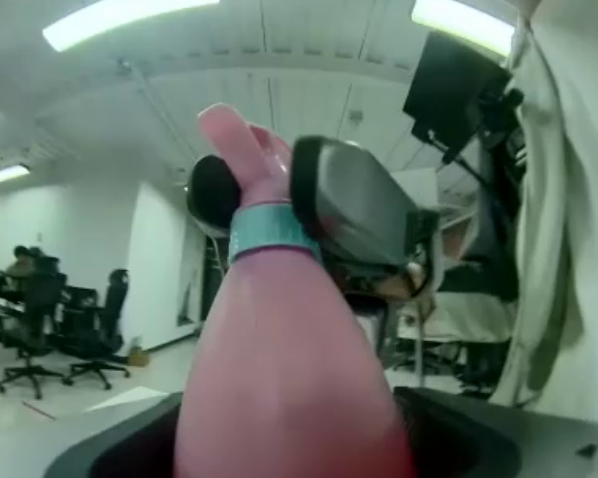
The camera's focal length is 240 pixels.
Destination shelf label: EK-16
### Pixel column 134, row 175 or the pink spray bottle at column 283, row 351: which one is nearer the camera?
The pink spray bottle at column 283, row 351

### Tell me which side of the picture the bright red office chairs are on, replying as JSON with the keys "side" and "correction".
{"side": "left", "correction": "The office chairs are black, not bright red."}

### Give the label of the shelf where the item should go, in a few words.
EK-16

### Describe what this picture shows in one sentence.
A pink bottle with a teal ring around its neck stands close to the camera in a white-walled room, with black office chairs on the left and a pale curtain on the right.

### Guess how far pixel column 149, row 141 is from the lens.
2.77 m

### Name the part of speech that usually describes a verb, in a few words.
An adverb

### How far does the pink spray bottle at column 283, row 351 sit from the teal collar at column 270, row 234?
0.05 m

### Camera distance of pixel column 84, row 240?
2.54 m

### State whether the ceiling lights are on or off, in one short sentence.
The ceiling lights are on.

